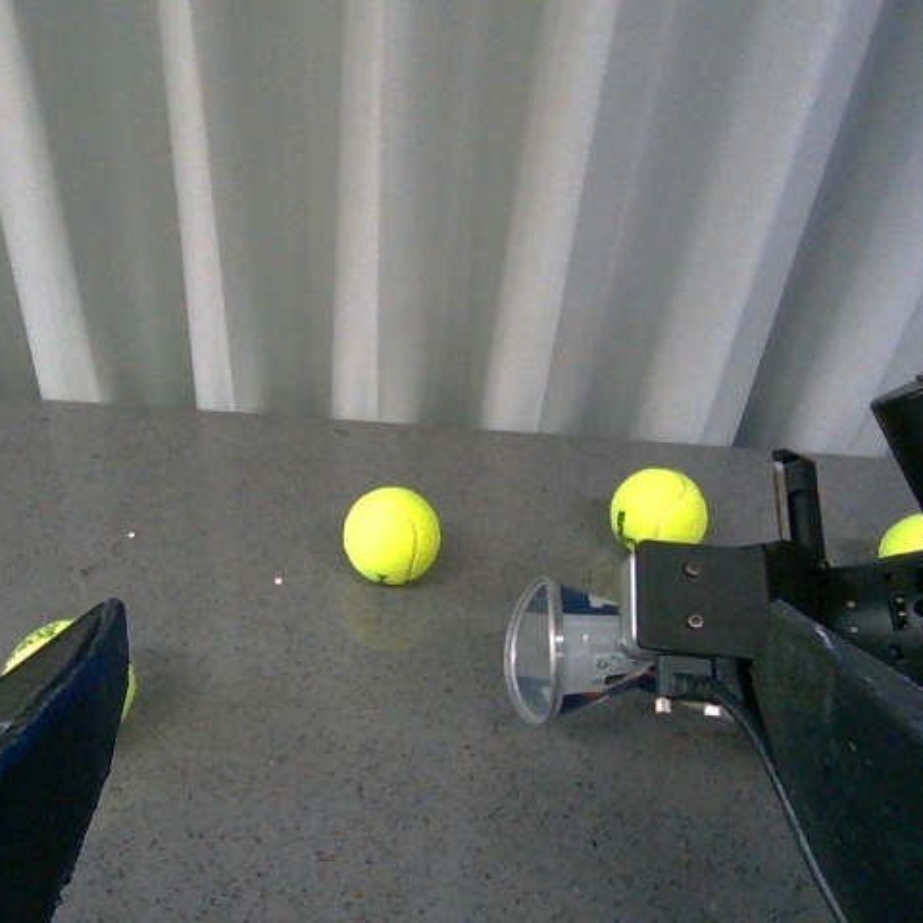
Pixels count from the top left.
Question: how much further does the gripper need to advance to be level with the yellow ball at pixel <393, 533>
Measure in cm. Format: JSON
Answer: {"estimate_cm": 34.9}

